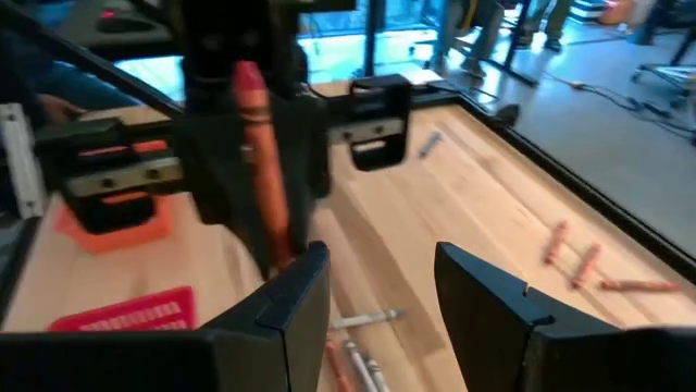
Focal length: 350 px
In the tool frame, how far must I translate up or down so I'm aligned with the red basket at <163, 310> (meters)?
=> Down by 0.156 meters.
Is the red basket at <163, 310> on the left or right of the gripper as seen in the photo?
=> Left.
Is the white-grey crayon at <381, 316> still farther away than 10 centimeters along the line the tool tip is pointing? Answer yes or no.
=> Yes.
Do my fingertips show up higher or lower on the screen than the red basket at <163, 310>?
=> Higher.
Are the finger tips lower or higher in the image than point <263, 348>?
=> Higher.
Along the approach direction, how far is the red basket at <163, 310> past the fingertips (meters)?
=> Approximately 0.167 meters.
